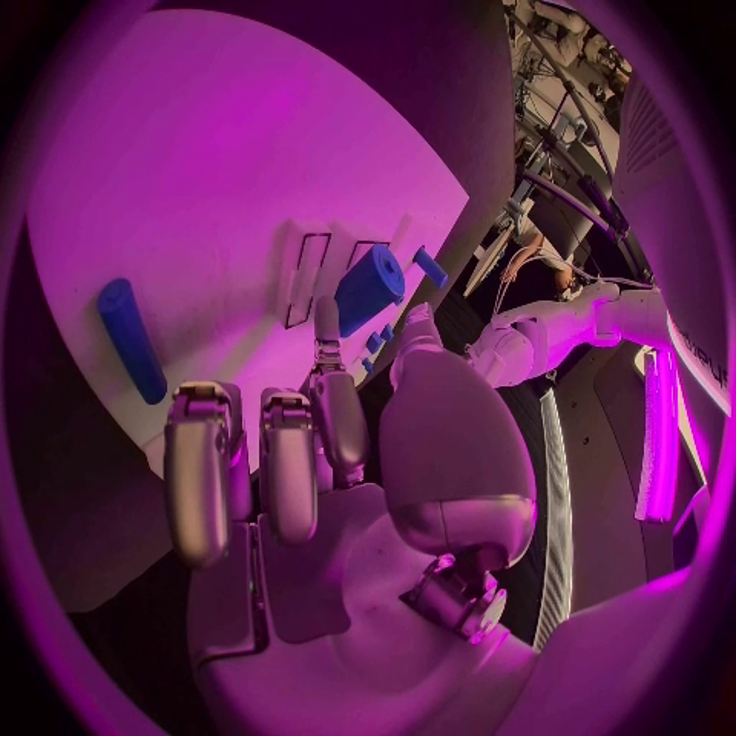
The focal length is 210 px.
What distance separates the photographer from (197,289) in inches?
2.91

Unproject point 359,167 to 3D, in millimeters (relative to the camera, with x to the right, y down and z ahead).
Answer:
(-2, -92, 98)

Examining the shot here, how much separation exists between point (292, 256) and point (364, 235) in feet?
0.157

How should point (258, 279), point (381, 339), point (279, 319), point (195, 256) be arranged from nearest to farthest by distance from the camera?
point (195, 256) < point (258, 279) < point (279, 319) < point (381, 339)

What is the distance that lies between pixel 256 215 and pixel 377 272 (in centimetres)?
6.8

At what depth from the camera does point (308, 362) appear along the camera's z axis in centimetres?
20.7

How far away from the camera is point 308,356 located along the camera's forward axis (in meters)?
0.200

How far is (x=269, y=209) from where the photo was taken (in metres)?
0.079

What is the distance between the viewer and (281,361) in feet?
0.552

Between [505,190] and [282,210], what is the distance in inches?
22.21

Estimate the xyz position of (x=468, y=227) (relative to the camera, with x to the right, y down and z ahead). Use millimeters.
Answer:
(209, -221, 341)

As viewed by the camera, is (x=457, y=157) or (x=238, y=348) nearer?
(x=238, y=348)

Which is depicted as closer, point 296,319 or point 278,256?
point 278,256

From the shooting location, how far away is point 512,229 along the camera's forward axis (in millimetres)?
1071

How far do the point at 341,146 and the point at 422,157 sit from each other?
3.25 inches

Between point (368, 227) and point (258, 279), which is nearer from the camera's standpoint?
point (258, 279)

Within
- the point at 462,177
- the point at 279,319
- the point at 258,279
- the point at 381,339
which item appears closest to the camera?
the point at 258,279

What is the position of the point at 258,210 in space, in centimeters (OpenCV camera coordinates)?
(-4.7, -5.6, 7.6)

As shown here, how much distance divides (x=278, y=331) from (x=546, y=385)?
3.354 m

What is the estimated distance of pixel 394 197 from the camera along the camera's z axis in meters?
0.136

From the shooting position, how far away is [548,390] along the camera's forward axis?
7.246 feet

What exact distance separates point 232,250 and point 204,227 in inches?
0.68

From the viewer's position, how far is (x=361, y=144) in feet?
0.286
